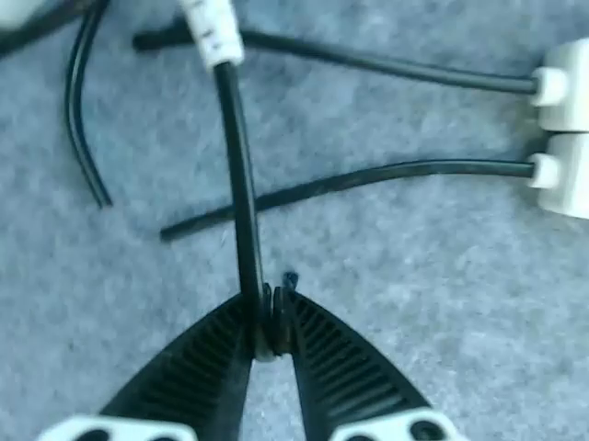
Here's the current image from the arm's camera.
In camera coordinates, the plug located at <210, 32> has a depth of 4.3 in.
The estimated depth of pixel <429, 411> from the camera is 3.2 in.
Measured from the camera, pixel <129, 21> is 5.0 in away.
The distance from the camera to pixel <374, 370> is 3.6 in.
Along the camera's viewing axis, pixel <253, 284> is 4.3 in out.
Measured from the camera, pixel <391, 76> is 5.5 in away.
Seen from the camera, pixel <350, 90> lies at a depth of 5.5 in.
